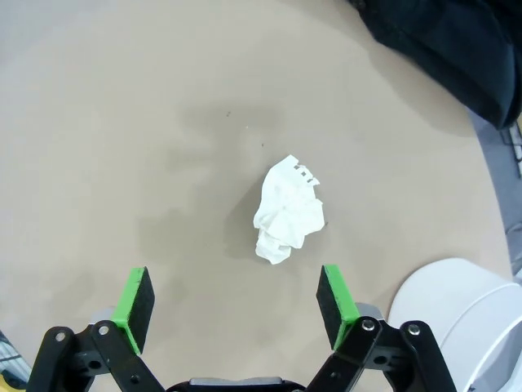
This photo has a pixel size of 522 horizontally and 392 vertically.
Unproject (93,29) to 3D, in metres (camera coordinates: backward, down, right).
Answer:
(-0.200, -0.155, -0.148)

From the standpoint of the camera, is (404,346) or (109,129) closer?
(404,346)

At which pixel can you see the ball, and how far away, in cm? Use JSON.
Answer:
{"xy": [287, 214], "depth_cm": 22.8}

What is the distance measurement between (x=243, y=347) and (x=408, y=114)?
27.4 centimetres

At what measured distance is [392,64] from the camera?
23.7 centimetres

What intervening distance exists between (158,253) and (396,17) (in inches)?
11.34

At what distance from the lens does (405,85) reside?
242 millimetres

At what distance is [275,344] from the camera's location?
0.889 feet

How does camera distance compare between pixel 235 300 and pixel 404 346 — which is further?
pixel 235 300

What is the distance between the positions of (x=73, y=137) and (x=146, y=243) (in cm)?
11.3

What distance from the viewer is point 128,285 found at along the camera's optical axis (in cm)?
11.6

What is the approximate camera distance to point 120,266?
0.240 metres

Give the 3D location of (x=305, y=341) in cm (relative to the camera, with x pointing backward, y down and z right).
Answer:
(-27.4, 13.7, 4.5)

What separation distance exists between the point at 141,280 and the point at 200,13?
0.700ft

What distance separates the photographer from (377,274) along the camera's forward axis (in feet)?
0.888

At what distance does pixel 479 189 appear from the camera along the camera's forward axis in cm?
27.3

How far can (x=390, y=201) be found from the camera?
25.9cm

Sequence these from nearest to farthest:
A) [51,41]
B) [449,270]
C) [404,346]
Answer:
1. [404,346]
2. [51,41]
3. [449,270]
